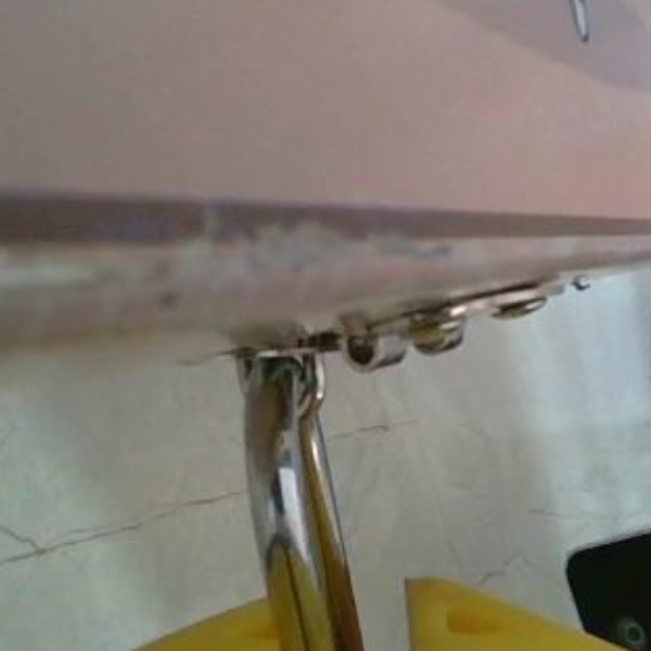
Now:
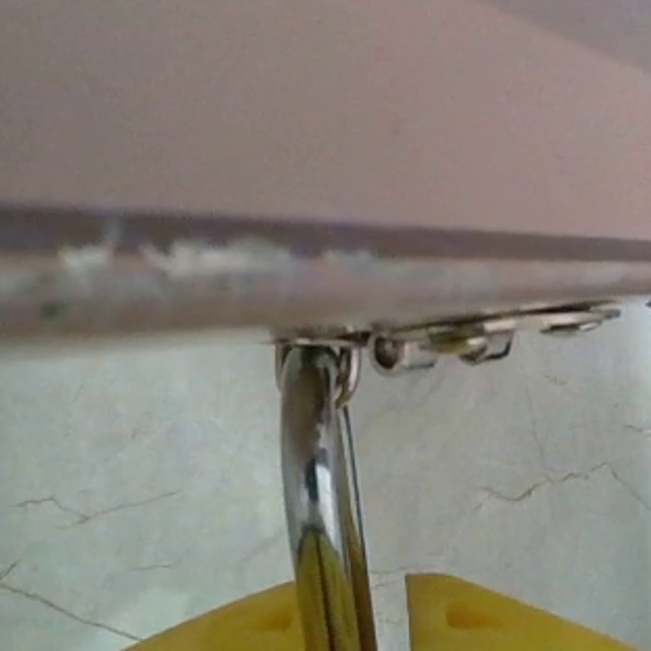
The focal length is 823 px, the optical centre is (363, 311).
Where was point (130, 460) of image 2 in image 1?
out of view
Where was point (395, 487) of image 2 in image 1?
hidden
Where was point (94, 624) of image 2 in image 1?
out of view
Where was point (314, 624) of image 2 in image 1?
on the gripper
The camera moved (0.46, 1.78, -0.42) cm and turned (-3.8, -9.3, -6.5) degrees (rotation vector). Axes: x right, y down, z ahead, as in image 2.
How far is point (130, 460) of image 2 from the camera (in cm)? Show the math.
Match in image 1: out of view, so can't triangulate
Depth by eye ≈ 12.5 cm
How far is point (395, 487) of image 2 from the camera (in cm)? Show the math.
Match in image 1: hidden, so can't triangulate
Depth by eye ≈ 17.2 cm
